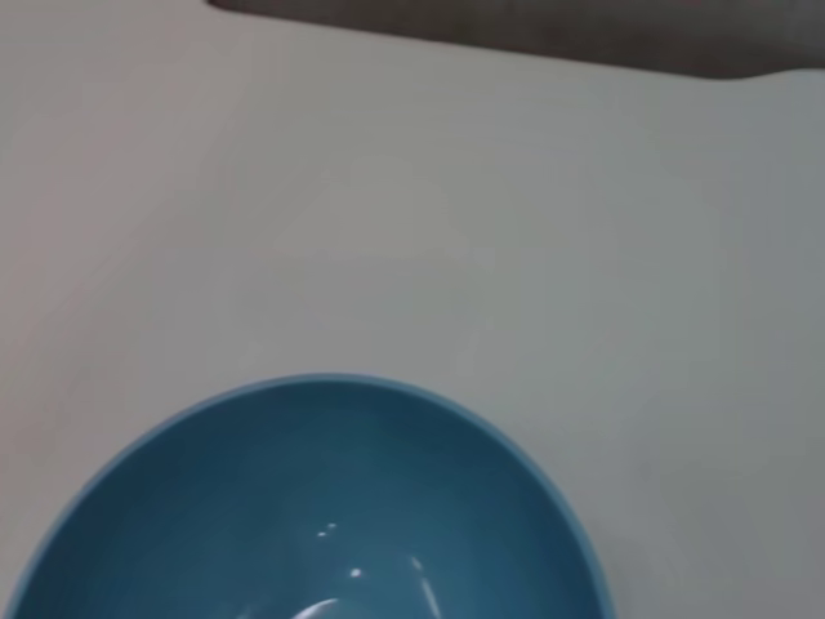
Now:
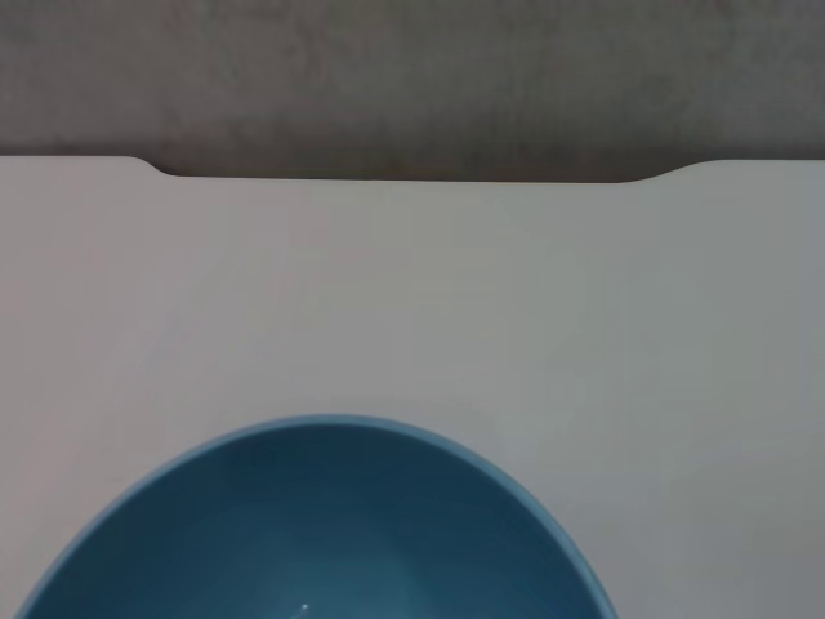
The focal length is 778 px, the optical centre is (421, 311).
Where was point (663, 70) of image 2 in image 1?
out of view
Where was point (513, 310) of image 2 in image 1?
[588, 201]
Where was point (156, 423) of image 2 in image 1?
[203, 271]
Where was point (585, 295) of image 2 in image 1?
[668, 196]
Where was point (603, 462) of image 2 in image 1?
[674, 372]
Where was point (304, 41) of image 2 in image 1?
out of view
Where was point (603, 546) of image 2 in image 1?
[667, 456]
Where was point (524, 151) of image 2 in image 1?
[613, 29]
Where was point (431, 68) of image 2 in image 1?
out of view
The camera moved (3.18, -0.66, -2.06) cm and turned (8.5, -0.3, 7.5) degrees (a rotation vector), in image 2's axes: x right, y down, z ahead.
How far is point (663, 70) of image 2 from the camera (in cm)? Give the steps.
Same point in image 1: out of view, so can't triangulate
Estimated depth ≈ 45.5 cm
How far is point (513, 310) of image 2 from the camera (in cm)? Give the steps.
Same point in image 1: (588, 201)
Lens distortion: small
With the camera's turn undone = (588, 201) rotated by (-8.5, 0.3, -7.5) degrees = (582, 296)
Shift in x = 582 - 513 = 69 px
Pixels from centre = 582 - 421 = 161 px
Depth = (focal length · move right - pixels from centre · move ahead) / shift = (778 · 3.18 - 161 · (-2.06)) / 69 = (2474.04 - (-331.66)) / 69 = 2805.7 / 69 = 40.7 cm
